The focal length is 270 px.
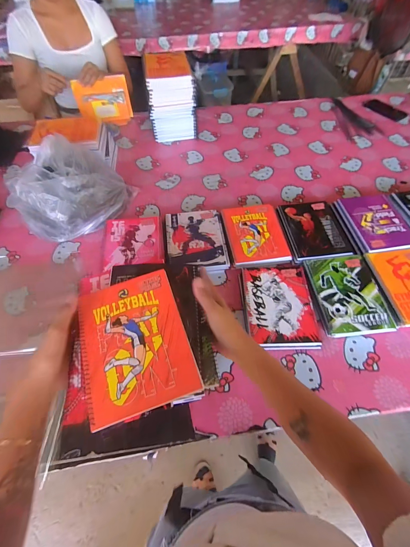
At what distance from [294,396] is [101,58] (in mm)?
1518

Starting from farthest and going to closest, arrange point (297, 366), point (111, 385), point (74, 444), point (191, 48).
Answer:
point (191, 48) > point (297, 366) > point (74, 444) > point (111, 385)

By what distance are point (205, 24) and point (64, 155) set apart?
193.8 centimetres

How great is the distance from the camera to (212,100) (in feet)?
7.032

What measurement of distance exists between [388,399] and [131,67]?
232.4cm

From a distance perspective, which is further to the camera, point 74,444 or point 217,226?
point 217,226

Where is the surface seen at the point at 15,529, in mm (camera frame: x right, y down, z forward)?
(-209, 282, 299)

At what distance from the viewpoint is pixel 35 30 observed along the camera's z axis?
1.056m

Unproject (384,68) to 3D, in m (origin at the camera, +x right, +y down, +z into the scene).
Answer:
(1.129, -1.291, 1.707)

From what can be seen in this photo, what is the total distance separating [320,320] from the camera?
0.620 m

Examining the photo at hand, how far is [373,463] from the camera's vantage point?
32.9 centimetres

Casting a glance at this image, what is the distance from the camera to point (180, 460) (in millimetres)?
1242

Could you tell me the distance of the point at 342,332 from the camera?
596 millimetres

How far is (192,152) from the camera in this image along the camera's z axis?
3.326ft

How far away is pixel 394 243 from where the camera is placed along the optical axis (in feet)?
2.370

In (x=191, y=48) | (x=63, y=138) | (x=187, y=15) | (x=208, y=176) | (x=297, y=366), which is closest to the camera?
(x=297, y=366)

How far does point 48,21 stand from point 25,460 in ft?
4.770

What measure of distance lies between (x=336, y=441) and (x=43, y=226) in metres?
0.787

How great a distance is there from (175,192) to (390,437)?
1560mm

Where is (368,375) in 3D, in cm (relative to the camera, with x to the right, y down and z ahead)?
(34.7, 21.6, 57.3)

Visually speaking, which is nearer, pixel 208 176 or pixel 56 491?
pixel 208 176

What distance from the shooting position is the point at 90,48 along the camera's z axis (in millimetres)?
1157

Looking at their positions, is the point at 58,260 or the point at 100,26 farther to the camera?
the point at 100,26
